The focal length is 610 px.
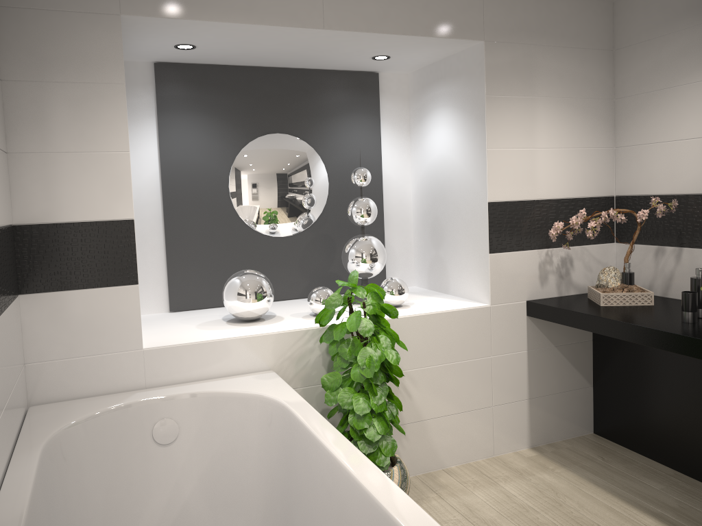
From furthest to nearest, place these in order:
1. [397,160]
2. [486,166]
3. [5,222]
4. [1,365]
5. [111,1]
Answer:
[397,160], [486,166], [111,1], [5,222], [1,365]

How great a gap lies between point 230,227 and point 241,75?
88cm

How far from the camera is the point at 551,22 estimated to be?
334cm

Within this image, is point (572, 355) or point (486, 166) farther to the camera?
point (572, 355)

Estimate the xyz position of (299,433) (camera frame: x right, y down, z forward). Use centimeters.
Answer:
(-18, 68, 217)

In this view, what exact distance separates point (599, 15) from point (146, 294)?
3015 mm

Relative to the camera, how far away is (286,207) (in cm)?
362

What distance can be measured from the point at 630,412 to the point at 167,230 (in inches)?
109

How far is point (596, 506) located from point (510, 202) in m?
1.54

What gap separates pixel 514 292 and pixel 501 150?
78 cm

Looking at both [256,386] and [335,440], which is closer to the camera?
[335,440]

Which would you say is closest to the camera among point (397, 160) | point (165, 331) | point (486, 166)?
point (165, 331)

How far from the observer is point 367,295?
2.84 metres

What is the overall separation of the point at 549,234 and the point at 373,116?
1.32 metres

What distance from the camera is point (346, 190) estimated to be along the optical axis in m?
3.81

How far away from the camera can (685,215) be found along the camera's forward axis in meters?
3.16

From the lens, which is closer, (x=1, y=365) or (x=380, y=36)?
(x=1, y=365)

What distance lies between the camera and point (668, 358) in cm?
310

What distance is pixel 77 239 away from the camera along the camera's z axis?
2.48 m

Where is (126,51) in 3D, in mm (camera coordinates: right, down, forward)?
(-1140, -976, 3084)

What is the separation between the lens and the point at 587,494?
290 cm

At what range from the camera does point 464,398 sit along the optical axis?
325 cm

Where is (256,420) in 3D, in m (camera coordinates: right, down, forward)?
(-0.38, 0.72, 2.47)
